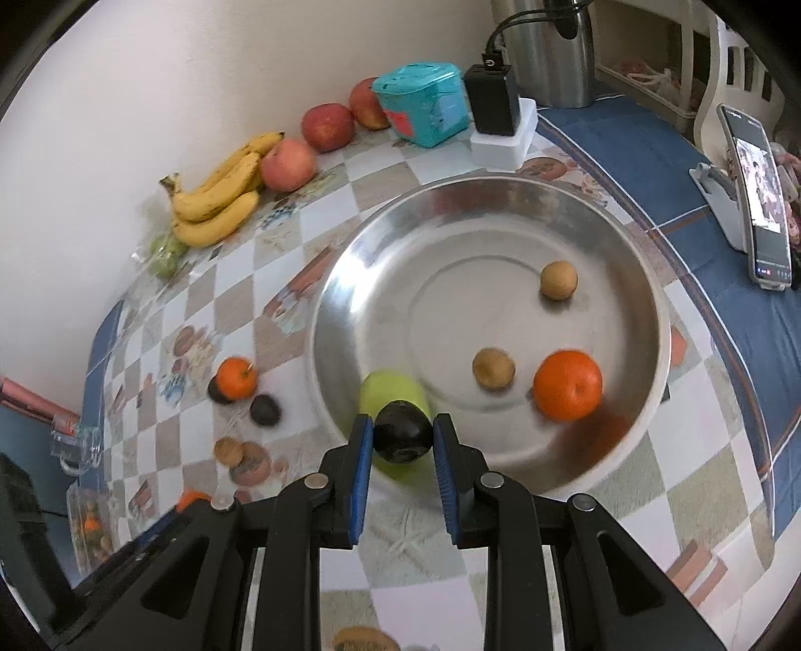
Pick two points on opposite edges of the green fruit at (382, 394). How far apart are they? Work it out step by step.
True span ≈ 3.7 cm
Endpoints: (359, 395), (425, 394)
Apparent span = sqrt((425 - 359)^2 + (395 - 394)^2) = 66 px
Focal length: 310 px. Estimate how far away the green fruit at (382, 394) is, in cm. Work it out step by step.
Distance from the camera = focal length * true span / apparent span = 310 * 3.7 / 66 = 17.4 cm
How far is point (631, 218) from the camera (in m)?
0.18
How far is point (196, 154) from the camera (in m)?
0.35
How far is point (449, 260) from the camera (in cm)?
22.5
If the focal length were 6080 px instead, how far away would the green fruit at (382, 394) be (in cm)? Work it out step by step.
Distance from the camera = focal length * true span / apparent span = 6080 * 3.7 / 66 = 340.8 cm
